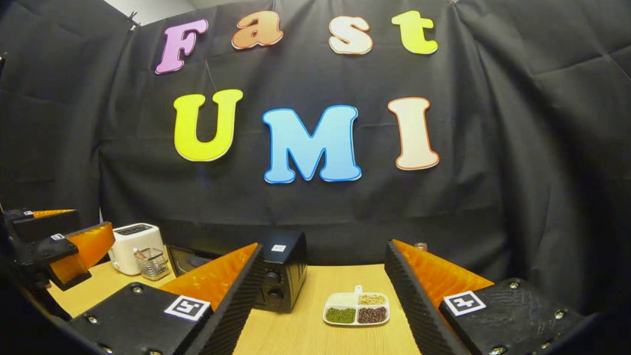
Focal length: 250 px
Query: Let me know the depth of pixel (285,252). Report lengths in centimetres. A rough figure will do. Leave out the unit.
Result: 53
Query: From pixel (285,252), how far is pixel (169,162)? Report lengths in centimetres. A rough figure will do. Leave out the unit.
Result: 67
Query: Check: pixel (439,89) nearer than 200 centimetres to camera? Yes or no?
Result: yes
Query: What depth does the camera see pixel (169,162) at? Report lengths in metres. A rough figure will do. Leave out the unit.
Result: 0.86
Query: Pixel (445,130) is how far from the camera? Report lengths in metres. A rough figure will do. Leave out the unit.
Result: 0.75
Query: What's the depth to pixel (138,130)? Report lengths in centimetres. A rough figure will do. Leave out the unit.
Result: 86
